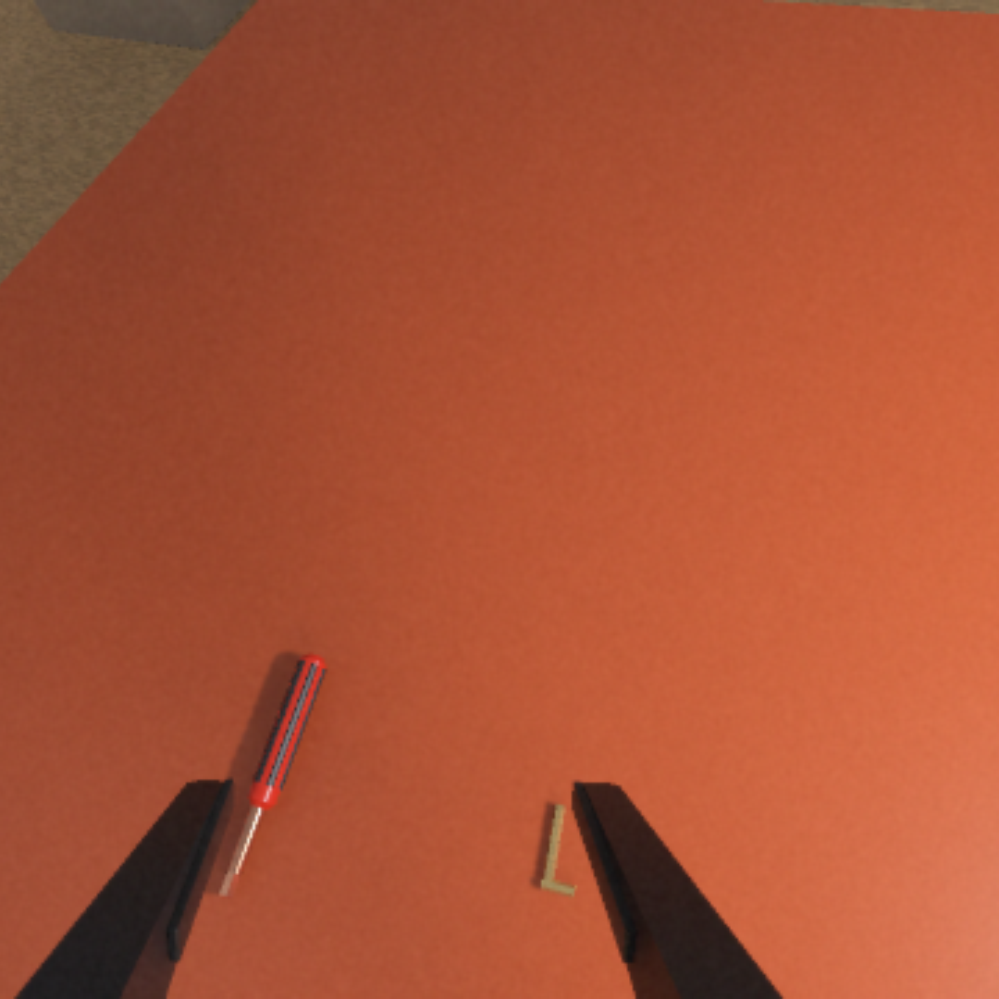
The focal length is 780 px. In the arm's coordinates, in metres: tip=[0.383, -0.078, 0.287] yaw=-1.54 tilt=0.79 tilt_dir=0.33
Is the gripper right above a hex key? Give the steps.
Hex key: pixel (553, 856)
Where the gripper would land if lowered straight down: (545, 867)
Error right in the image ≈ 0.004 m
Error up in the image ≈ 0.004 m
Image right, in the arm's axes = (cos(yaw), sin(yaw)) = (cos(-1.54), sin(-1.54)) = (0.031, -1.000)
Image up, in the arm's axes = (-sin(yaw), cos(yaw)) = (1.000, 0.031)
Move = error right × image right + error up × image up = 0.004 × (0.031, -1.000) + 0.004 × (1.000, 0.031) = (0.004, -0.004) m
Target = tip + move = (0.383, -0.078) + (0.004, -0.004) = (0.387, -0.082) m
Length of the move = √(0.004² + (-0.004)²) = 0.006 m
Lined up (within 0.02 m)? 0.006 < 0.02, so yes
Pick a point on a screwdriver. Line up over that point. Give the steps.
Screwdriver: pixel (276, 758)
Where the gripper would land if lowered straight down: (545, 867)
Error right in the image ≈ -0.120 m
Error up in the image ≈ 0.048 m
Image right, in the arm's axes = (cos(yaw), sin(yaw)) = (cos(-1.54), sin(-1.54)) = (0.031, -1.000)
Image up, in the arm's axes = (-sin(yaw), cos(yaw)) = (1.000, 0.031)
Move = error right × image right + error up × image up = -0.120 × (0.031, -1.000) + 0.048 × (1.000, 0.031) = (0.044, 0.121) m
Target = tip + move = (0.383, -0.078) + (0.044, 0.121) = (0.427, 0.043) m
Length of the move = √(0.044² + 0.121²) = 0.129 m
Lined up before the move (within 0.02 m)? 0.129 ≥ 0.02, so no
